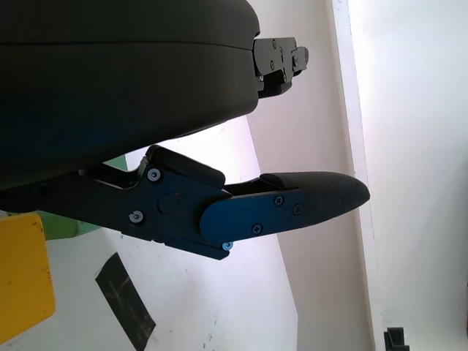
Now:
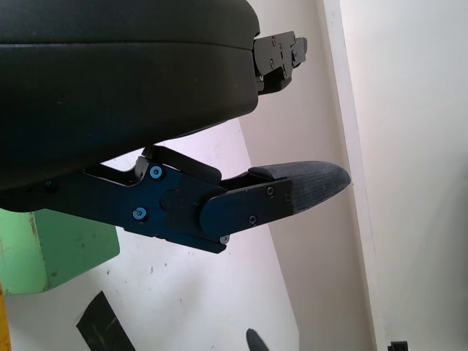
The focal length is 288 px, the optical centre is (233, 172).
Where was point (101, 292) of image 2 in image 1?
[116, 253]
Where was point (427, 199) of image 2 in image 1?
[427, 190]
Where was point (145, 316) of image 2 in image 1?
[155, 280]
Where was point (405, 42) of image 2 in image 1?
[409, 34]
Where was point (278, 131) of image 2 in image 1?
[283, 120]
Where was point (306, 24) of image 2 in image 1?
[312, 14]
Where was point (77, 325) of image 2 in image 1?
[96, 279]
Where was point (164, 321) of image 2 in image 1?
[172, 287]
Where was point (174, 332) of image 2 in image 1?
[180, 298]
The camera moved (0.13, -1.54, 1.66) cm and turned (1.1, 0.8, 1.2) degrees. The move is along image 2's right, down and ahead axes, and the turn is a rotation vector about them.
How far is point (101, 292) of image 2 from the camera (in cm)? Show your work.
In image 1: (116, 253)
Lens distortion: small
With the camera's turn undone = (116, 253) rotated by (-1.1, -0.8, -1.2) degrees = (112, 262)
Shift in y = 262 − 292 = -30 px
Pixels from centre = 262 − 172 = 90 px
Depth = (focal length × move down − pixels from centre × move ahead) ÷ shift = (288 × (-1.54) − 90 × 1.66) ÷ (-30) = (-443.52 − 149.4) ÷ (-30) = -592.92 ÷ (-30) = 19.8 cm
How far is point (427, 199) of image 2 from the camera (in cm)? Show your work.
In image 1: (427, 190)
Lens distortion: small
With the camera's turn undone = (427, 190) rotated by (-1.1, -0.8, -1.2) degrees = (422, 191)
Shift in y = 191 − 199 = -8 px, too small to triangulate
Estimated depth ≈ 56.1 cm
